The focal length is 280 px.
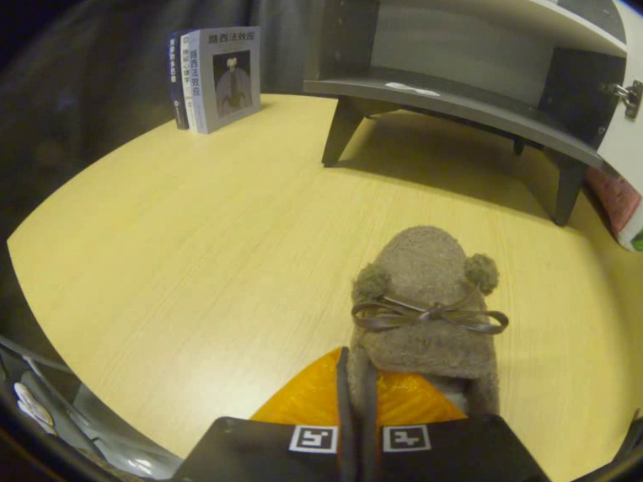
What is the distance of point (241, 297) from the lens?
21.7 cm

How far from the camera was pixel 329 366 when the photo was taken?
0.126 metres

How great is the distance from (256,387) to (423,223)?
0.231 m

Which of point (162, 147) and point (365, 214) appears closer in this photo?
point (365, 214)

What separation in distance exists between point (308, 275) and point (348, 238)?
5.8 centimetres

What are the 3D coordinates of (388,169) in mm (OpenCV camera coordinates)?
(86, -108, 342)

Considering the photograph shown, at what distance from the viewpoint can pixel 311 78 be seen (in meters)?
0.251

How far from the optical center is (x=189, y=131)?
0.487 m

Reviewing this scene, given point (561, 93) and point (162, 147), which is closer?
point (561, 93)

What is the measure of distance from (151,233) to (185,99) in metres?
0.351

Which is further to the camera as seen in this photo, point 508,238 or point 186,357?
point 508,238

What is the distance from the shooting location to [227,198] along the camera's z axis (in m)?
0.310

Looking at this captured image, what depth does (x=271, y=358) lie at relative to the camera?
178 millimetres

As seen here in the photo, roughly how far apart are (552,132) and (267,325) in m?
0.380

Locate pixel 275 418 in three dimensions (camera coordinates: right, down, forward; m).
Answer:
(-0.020, 0.075, 0.082)

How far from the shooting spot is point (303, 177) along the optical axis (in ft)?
1.092

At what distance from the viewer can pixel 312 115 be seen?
503mm

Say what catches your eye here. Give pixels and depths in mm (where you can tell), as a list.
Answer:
- dark cloth wall [109, 76]
- small fuzzy grey-brown slipper [426, 305]
- grey shoe cabinet [454, 102]: 228 mm
- metal hinge [628, 94]
